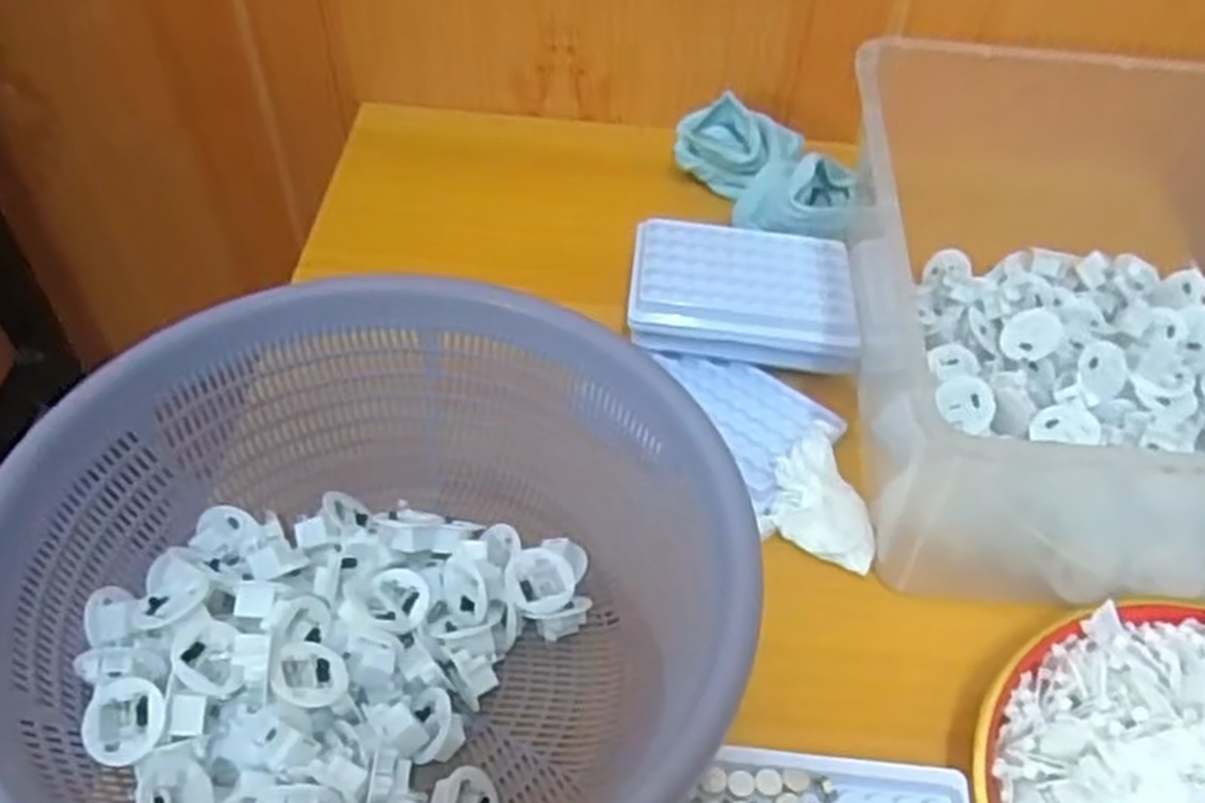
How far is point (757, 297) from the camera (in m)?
0.539
